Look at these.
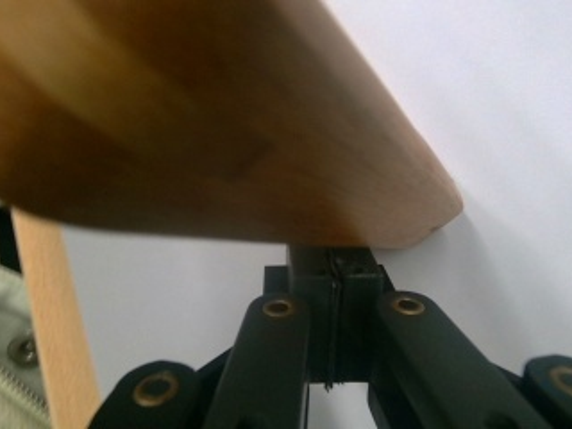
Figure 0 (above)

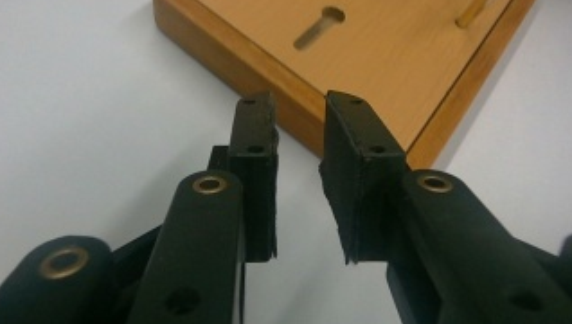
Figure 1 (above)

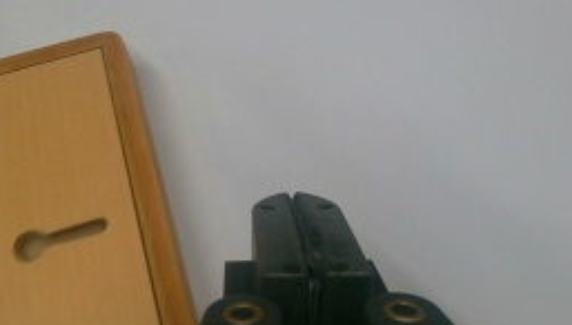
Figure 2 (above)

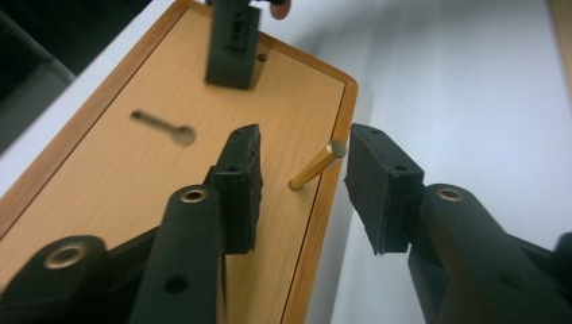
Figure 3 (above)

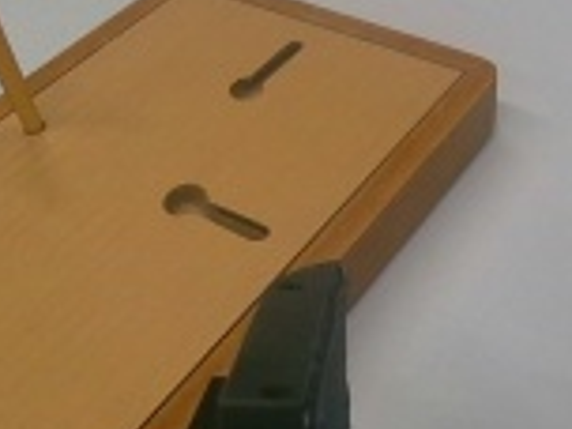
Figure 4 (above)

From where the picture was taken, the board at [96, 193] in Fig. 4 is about 21 centimeters away.
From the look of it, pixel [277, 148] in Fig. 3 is 16 centimeters from the camera.
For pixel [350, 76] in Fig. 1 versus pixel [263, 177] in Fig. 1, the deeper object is pixel [350, 76] in Fig. 1.
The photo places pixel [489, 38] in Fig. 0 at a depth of 15 centimeters.
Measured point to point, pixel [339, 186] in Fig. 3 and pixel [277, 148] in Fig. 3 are 4 centimeters apart.
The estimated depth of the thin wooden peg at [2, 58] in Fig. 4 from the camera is 22 centimeters.
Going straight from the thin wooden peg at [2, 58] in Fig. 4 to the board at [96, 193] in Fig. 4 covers 4 centimeters.
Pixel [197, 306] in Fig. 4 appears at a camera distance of 18 centimeters.
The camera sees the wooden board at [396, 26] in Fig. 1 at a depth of 16 centimeters.
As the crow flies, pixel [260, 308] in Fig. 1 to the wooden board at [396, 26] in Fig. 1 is 12 centimeters.
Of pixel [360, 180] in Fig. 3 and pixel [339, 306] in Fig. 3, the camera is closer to pixel [360, 180] in Fig. 3.
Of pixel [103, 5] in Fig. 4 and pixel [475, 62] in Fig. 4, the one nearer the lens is pixel [475, 62] in Fig. 4.
